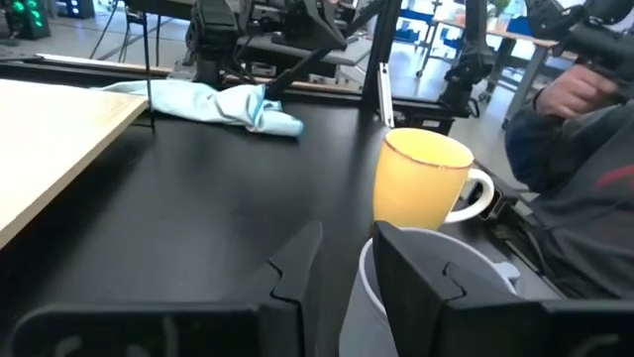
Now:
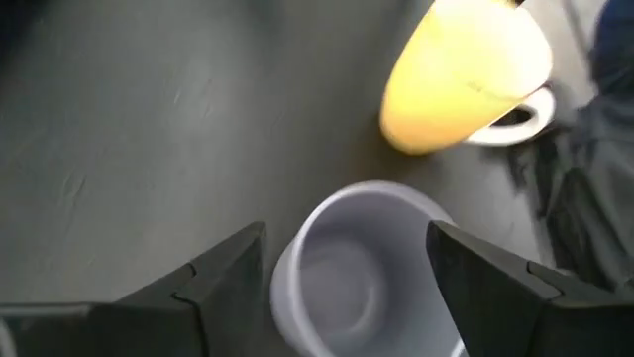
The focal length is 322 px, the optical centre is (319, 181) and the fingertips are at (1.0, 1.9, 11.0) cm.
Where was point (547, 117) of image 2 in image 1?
[492, 186]
